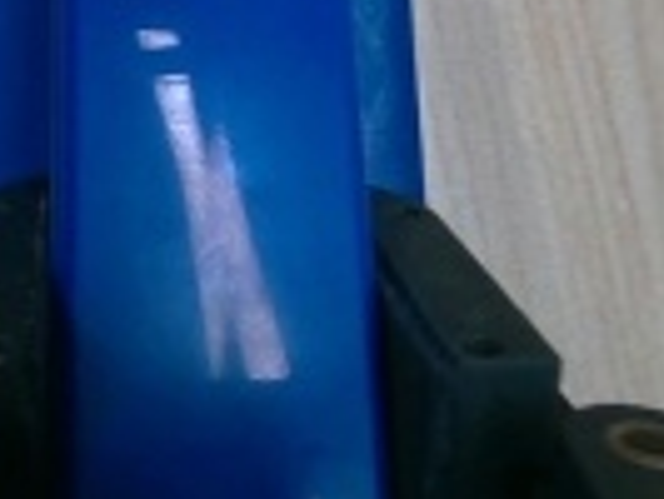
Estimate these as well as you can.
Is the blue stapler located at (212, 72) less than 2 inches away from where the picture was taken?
no
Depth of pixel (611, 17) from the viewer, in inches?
5.7 inches
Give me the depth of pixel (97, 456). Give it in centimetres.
7.6 centimetres
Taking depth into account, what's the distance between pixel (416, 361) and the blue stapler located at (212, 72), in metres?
0.027 metres
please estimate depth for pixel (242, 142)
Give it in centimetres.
8.4 centimetres
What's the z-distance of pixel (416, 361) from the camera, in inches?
3.1 inches
